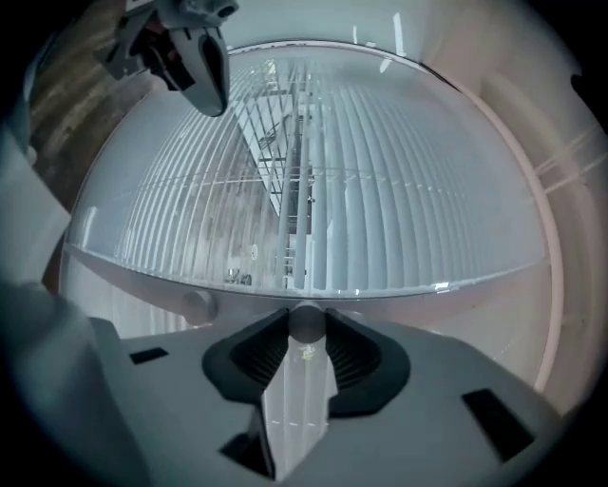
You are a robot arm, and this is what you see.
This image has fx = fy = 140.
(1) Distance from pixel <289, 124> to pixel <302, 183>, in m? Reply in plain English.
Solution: Roughly 0.139 meters.
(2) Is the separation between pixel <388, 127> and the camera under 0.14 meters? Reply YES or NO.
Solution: NO
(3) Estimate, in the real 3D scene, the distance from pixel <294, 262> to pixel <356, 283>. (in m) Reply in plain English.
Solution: Best guess: 0.073 meters.
